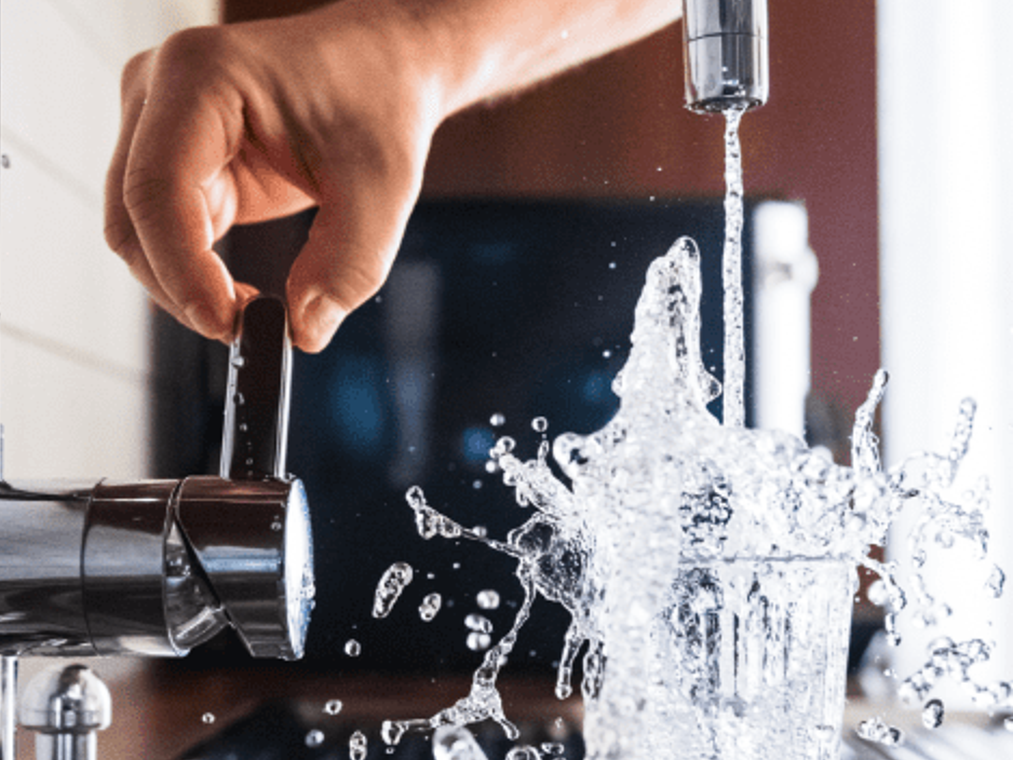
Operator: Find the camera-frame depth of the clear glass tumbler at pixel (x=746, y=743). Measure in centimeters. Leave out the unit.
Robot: 69.6
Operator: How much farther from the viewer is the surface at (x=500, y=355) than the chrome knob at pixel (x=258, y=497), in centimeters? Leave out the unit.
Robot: 32.0
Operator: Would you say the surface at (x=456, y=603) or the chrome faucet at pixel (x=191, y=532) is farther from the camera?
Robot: surface at (x=456, y=603)
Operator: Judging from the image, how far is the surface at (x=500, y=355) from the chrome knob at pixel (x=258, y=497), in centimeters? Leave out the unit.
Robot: 33.2
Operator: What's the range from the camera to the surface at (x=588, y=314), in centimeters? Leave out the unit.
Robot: 96.5
